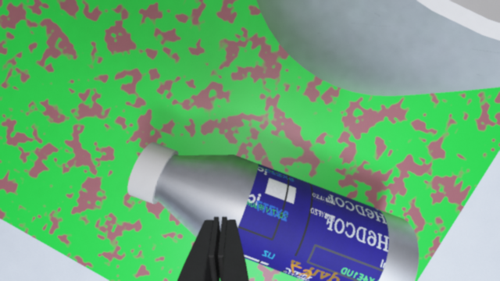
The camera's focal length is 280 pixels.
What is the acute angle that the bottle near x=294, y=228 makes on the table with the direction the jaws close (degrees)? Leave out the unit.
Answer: 22
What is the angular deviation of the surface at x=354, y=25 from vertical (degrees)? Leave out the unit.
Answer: 2
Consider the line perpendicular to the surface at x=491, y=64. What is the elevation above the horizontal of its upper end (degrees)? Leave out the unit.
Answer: 1
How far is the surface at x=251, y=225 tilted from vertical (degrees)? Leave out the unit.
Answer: 89
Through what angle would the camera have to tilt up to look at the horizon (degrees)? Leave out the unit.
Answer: 87
